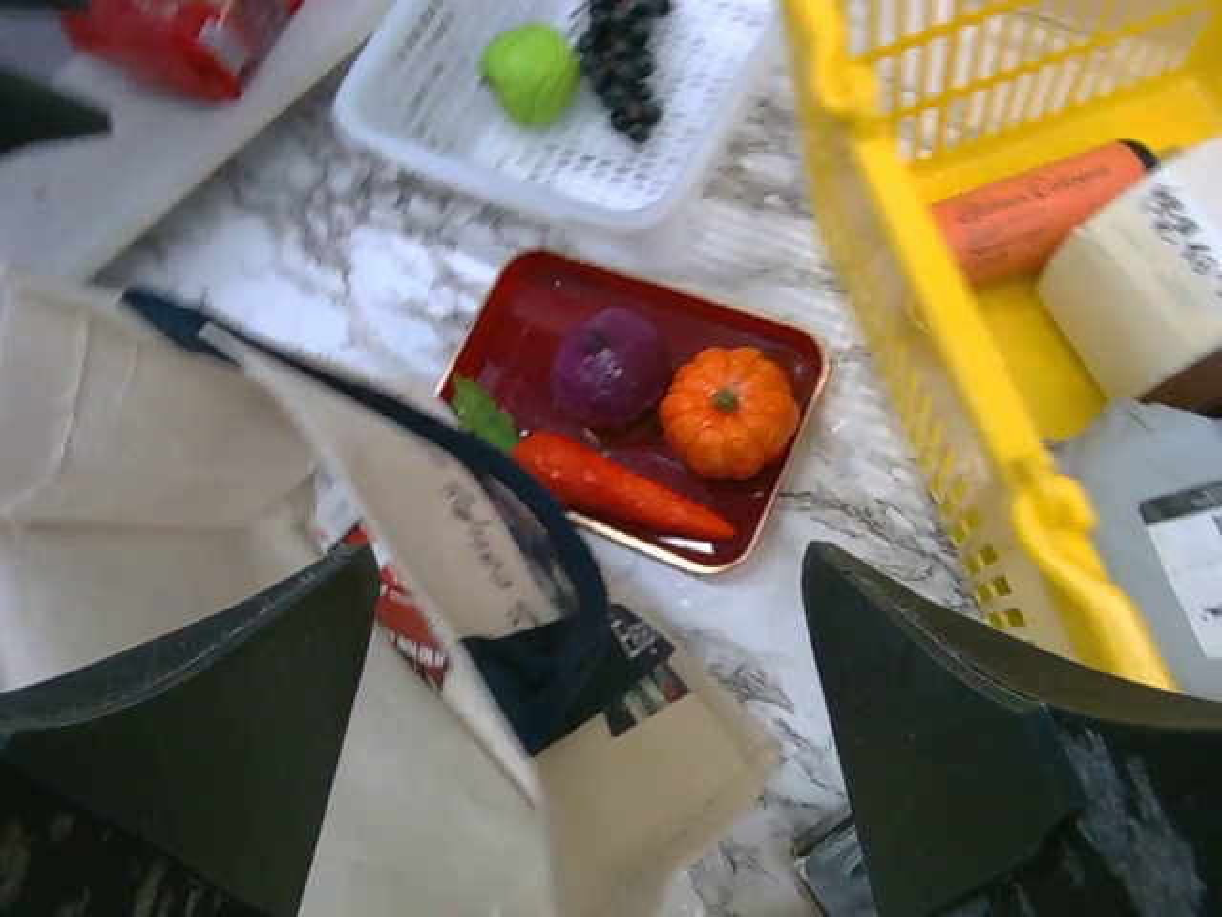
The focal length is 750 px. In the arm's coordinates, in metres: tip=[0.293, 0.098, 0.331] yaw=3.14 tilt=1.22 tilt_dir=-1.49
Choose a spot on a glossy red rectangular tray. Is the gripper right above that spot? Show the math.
Glossy red rectangular tray: pixel (516, 306)
Where the gripper would land: (725, 670)
Gap right in the picture ≈ -0.133 m
Gap up in the picture ≈ 0.255 m
Picture right, in the arm's axes = (cos(yaw), sin(yaw)) = (cos(3.14), sin(3.14)) = (-1.000, 0.002)
Picture up, in the arm's axes = (-sin(yaw), cos(yaw)) = (-0.002, -1.000)
Move = gap right × picture right + gap up × picture up = -0.133 × (-1.000, 0.002) + 0.255 × (-0.002, -1.000) = (0.132, -0.255) m
Target = tip + move = (0.293, 0.098) + (0.132, -0.255) = (0.425, -0.157) m
Length of the move = √(0.132² + (-0.255)²) = 0.287 m
Lined up (within 0.02 m)? 0.287 ≥ 0.02, so no
